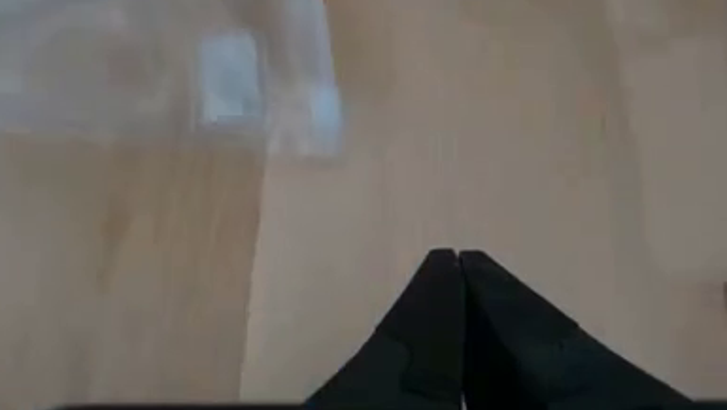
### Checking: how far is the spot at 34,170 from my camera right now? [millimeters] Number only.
202

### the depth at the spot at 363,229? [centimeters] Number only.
19.2

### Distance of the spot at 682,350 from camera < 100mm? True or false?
false

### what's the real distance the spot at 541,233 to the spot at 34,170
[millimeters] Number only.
163

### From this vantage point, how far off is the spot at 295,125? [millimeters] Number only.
207

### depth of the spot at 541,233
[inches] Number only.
7.5

